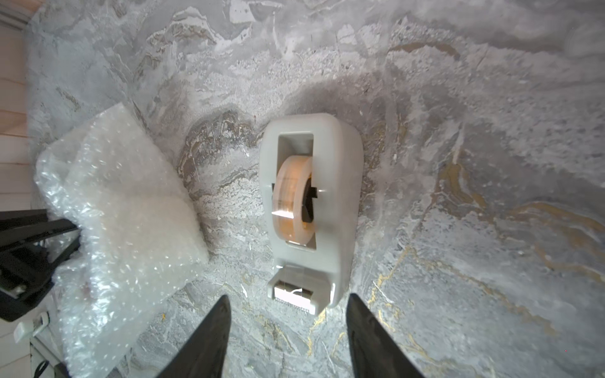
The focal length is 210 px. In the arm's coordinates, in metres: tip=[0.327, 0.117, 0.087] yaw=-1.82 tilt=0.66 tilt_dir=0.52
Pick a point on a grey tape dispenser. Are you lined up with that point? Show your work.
Grey tape dispenser: at (341, 196)
Where the gripper would land if it went straight down: (326, 271)
Offset right in the image ≈ 0.012 m
Offset up in the image ≈ 0.046 m
Image right, in the arm's axes = (cos(yaw), sin(yaw)) = (cos(-1.82), sin(-1.82)) = (-0.247, -0.969)
Image up, in the arm's axes = (-sin(yaw), cos(yaw)) = (0.969, -0.247)
Move = offset right × image right + offset up × image up = 0.012 × (-0.247, -0.969) + 0.046 × (0.969, -0.247) = (0.042, -0.023) m
Goal = tip + move = (0.327, 0.117) + (0.042, -0.023) = (0.369, 0.094) m
Distance to move = √(0.042² + (-0.023)²) = 0.048 m
Lined up (within 0.02 m)? 0.048 ≥ 0.02, so no
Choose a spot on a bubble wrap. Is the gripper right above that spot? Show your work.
Bubble wrap: at (131, 213)
Where the gripper would land if it went straight down: (326, 271)
Offset right in the image ≈ -0.149 m
Offset up in the image ≈ 0.029 m
Image right, in the arm's axes = (cos(yaw), sin(yaw)) = (cos(-1.82), sin(-1.82)) = (-0.247, -0.969)
Image up, in the arm's axes = (-sin(yaw), cos(yaw)) = (0.969, -0.247)
Move = offset right × image right + offset up × image up = -0.149 × (-0.247, -0.969) + 0.029 × (0.969, -0.247) = (0.065, 0.137) m
Goal = tip + move = (0.327, 0.117) + (0.065, 0.137) = (0.392, 0.254) m
Distance to move = √(0.065² + 0.137²) = 0.152 m
Lined up (within 0.02 m)? 0.152 ≥ 0.02, so no
